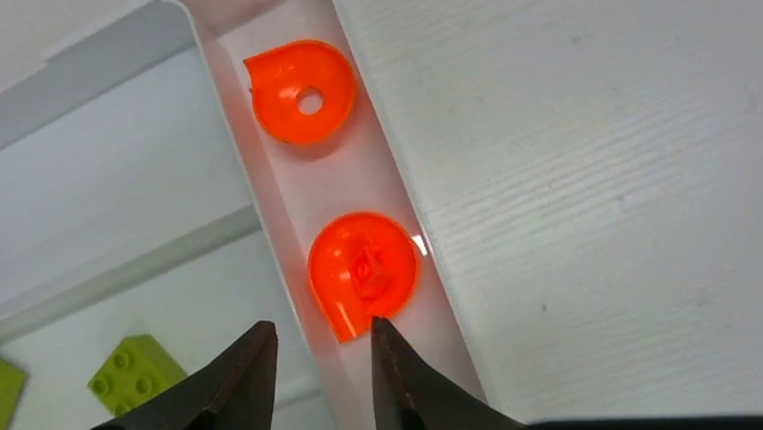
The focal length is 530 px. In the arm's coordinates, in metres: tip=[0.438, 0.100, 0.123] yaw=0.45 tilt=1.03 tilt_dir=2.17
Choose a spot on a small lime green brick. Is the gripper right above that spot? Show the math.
Small lime green brick: pixel (139, 371)
Going straight down, the gripper lands at: (382, 333)
Error right in the picture ≈ -0.107 m
Error up in the picture ≈ -0.016 m
Picture right, in the arm's axes = (cos(yaw), sin(yaw)) = (cos(0.45), sin(0.45)) = (0.900, 0.435)
Picture up, in the arm's axes = (-sin(yaw), cos(yaw)) = (-0.435, 0.900)
Move = error right * picture right + error up * picture up = -0.107 * (0.900, 0.435) + (-0.016) * (-0.435, 0.900) = (-0.089, -0.061) m
Goal = tip + move = (0.438, 0.100) + (-0.089, -0.061) = (0.349, 0.039) m
Distance to move = sqrt((-0.089)^2 + (-0.061)^2) = 0.108 m
Lined up (within 0.02 m)? 0.108 >= 0.02, so no
